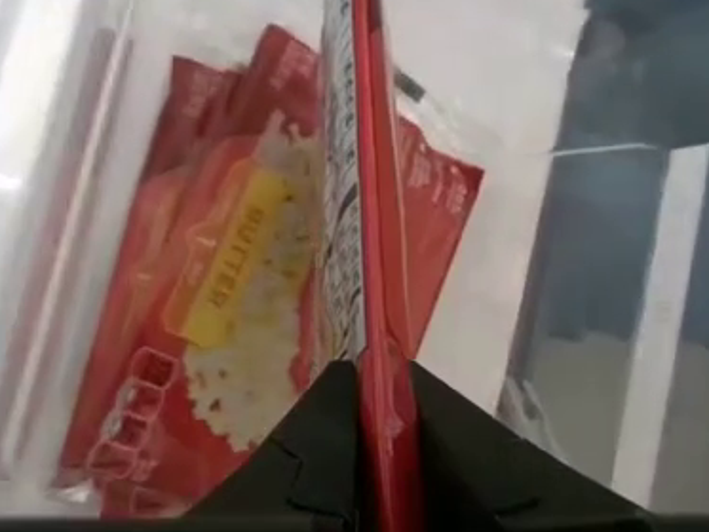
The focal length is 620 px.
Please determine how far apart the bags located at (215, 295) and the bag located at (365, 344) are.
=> It's about 12.5 cm.
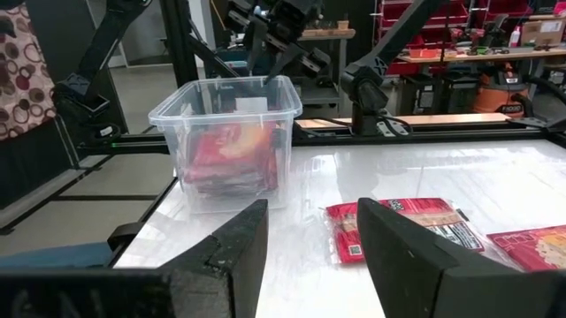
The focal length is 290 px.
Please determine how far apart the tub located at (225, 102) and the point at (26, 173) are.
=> It's about 238.9 cm.
